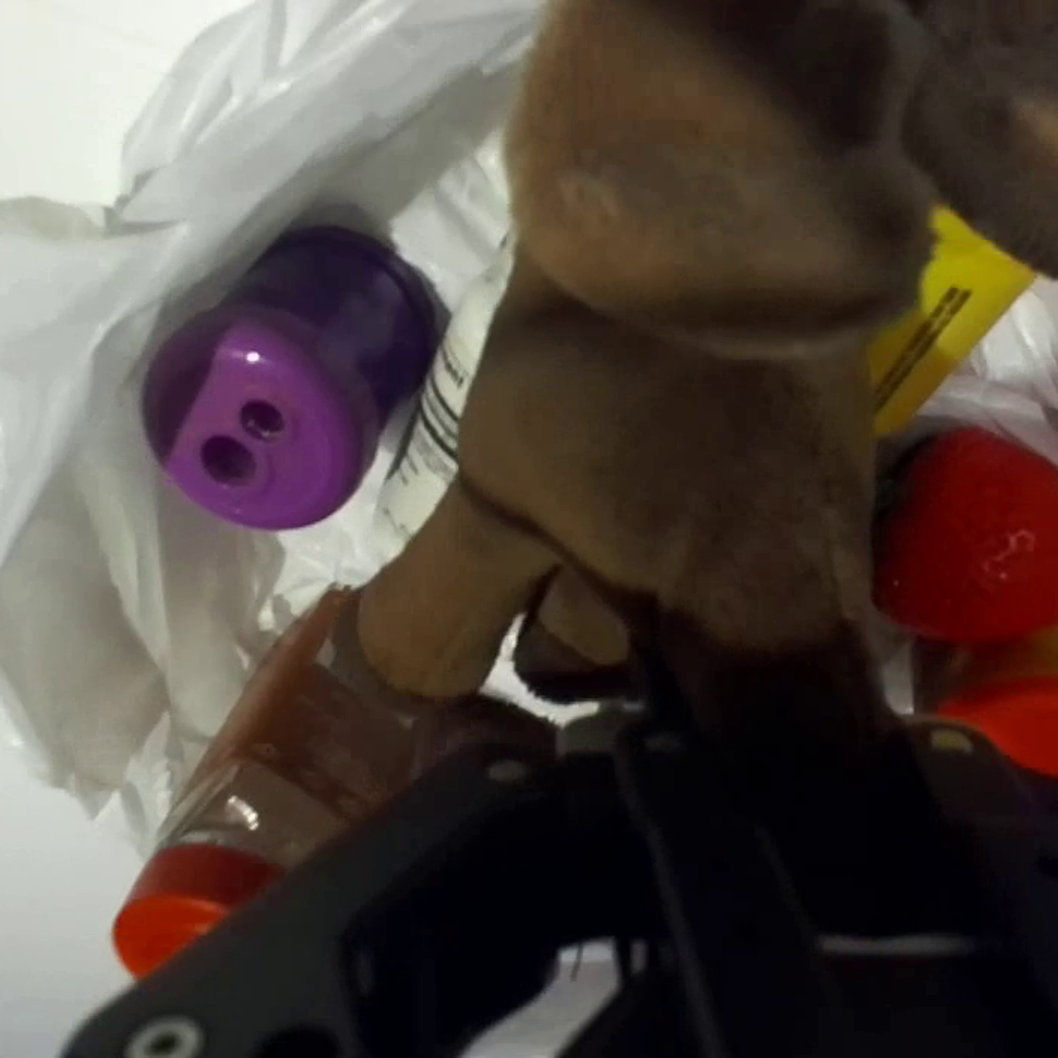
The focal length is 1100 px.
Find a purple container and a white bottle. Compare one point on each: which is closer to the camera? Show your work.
Purple container: at (280, 379), depth ≈ 19.8 cm
White bottle: at (427, 459), depth ≈ 22.2 cm
Depths: 19.8 < 22.2
Closer to the camera: purple container
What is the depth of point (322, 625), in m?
0.280
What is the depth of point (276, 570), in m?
0.294
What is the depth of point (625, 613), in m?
0.139
